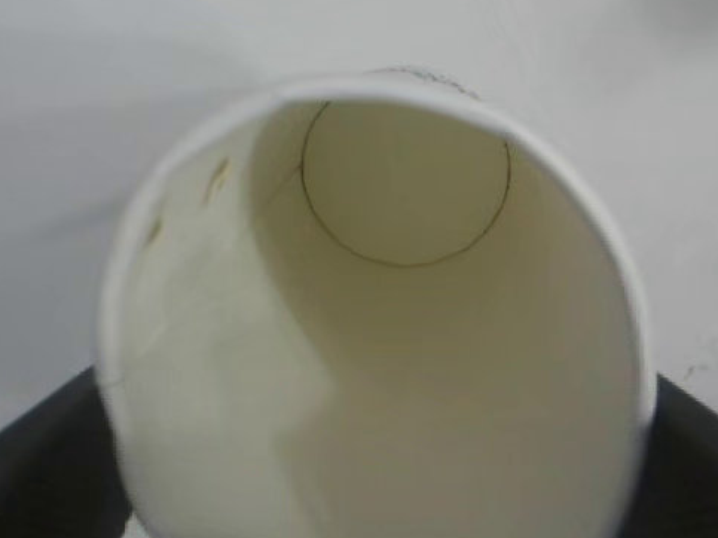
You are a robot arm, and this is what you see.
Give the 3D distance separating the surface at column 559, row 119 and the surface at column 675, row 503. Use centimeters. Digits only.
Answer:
20.1
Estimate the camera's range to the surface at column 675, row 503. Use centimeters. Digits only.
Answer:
9.6
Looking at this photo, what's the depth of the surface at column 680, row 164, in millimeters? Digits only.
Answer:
277
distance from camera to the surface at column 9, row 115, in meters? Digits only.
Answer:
0.309
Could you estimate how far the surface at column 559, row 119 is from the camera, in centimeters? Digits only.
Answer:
27.6
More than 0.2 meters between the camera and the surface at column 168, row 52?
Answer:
Yes.
